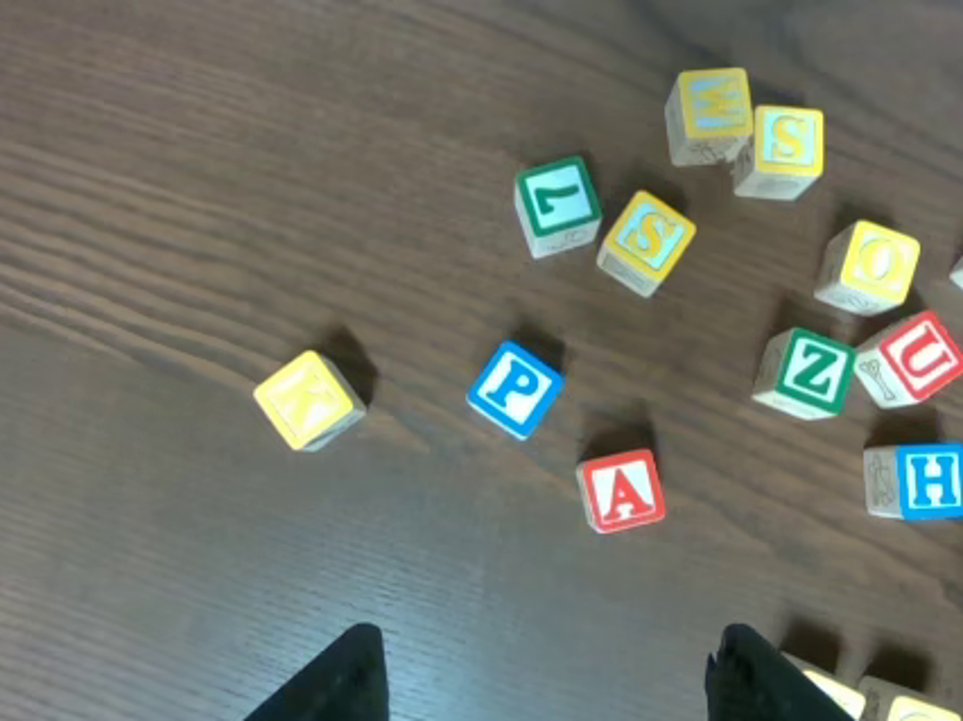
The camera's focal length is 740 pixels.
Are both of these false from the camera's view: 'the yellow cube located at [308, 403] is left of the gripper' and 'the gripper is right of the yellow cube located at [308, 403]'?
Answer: no
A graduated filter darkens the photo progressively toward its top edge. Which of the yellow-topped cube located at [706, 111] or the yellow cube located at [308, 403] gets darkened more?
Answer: the yellow-topped cube
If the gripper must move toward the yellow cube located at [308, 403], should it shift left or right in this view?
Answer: left
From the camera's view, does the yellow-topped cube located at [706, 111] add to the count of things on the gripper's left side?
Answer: no
